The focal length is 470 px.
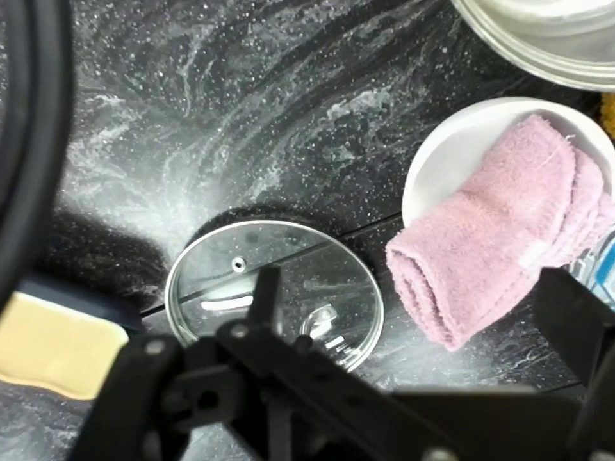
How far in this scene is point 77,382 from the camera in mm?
380

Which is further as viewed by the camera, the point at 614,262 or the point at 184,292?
the point at 184,292

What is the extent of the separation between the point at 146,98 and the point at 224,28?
0.067m

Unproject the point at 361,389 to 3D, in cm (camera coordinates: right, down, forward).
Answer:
(1.0, 3.0, 8.7)

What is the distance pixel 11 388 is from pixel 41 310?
4.95 inches

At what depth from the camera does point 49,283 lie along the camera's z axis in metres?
0.333

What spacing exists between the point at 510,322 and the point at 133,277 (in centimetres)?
30.1

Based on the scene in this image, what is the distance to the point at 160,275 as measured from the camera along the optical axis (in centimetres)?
36.9

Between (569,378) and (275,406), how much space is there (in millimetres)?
395

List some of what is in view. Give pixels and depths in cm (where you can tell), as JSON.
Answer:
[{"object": "folded pink towel", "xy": [481, 236], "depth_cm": 27.7}, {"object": "white bowl", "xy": [444, 159], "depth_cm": 28.7}, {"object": "round glass lid", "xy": [290, 255]}]

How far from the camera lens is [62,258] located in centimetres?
36.7

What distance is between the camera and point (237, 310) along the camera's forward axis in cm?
38.1

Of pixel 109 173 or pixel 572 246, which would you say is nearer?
pixel 572 246

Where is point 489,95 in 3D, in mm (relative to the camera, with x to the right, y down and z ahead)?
(110, -82, 283)

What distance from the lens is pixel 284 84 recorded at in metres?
0.288

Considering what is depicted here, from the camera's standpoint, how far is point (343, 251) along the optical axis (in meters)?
0.346

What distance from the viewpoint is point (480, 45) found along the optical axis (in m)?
0.269
